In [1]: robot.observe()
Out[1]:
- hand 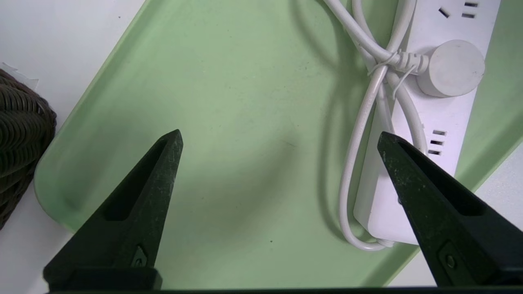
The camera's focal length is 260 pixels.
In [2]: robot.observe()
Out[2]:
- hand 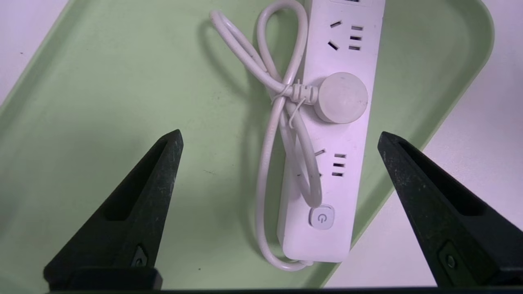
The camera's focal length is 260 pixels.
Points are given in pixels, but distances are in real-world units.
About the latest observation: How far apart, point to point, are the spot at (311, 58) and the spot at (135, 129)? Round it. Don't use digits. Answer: Fourteen centimetres
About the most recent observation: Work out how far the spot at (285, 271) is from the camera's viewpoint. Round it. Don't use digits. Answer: Twenty-one centimetres
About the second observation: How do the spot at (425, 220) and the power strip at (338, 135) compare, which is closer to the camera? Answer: The spot at (425, 220)
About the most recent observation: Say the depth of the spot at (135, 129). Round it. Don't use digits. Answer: Twenty centimetres
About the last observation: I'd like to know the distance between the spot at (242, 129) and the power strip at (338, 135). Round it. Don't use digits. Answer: Seven centimetres
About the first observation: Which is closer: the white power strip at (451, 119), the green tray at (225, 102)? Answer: The white power strip
